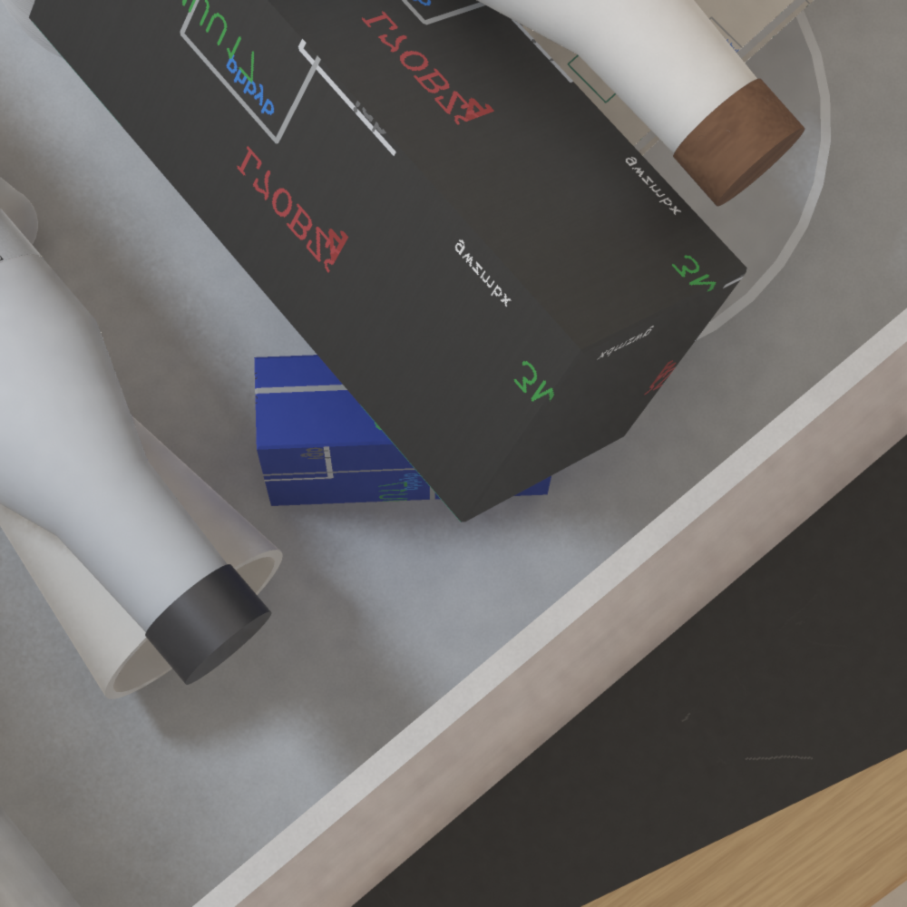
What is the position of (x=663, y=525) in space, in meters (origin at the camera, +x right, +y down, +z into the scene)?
(0.045, 0.016, 0.528)

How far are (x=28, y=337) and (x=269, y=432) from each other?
0.08 meters

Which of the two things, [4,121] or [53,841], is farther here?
[4,121]

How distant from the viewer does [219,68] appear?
64.2 cm

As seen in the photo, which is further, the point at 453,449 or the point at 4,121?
the point at 4,121

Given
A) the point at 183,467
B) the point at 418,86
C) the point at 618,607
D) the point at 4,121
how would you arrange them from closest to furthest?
1. the point at 618,607
2. the point at 418,86
3. the point at 183,467
4. the point at 4,121

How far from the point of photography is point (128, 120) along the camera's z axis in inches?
26.56

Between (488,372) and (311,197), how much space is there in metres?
0.07

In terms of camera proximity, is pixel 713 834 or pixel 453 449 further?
pixel 713 834

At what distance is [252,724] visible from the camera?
2.407 feet

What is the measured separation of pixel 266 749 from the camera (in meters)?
0.73

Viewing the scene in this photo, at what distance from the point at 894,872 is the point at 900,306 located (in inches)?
6.94

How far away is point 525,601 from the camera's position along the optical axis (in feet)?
2.44

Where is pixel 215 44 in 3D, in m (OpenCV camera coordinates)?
(-0.062, -0.107, 0.639)

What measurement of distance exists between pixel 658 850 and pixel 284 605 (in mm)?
134

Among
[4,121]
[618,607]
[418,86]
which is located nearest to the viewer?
[618,607]

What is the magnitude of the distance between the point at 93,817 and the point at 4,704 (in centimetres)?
4.4

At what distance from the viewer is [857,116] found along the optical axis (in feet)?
2.58

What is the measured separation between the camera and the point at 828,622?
0.75m

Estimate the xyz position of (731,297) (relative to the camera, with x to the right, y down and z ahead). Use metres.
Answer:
(0.083, -0.047, 0.733)

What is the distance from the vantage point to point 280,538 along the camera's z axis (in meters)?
0.75

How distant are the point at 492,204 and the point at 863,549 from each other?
20.7 centimetres

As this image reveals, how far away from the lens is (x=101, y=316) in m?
0.77
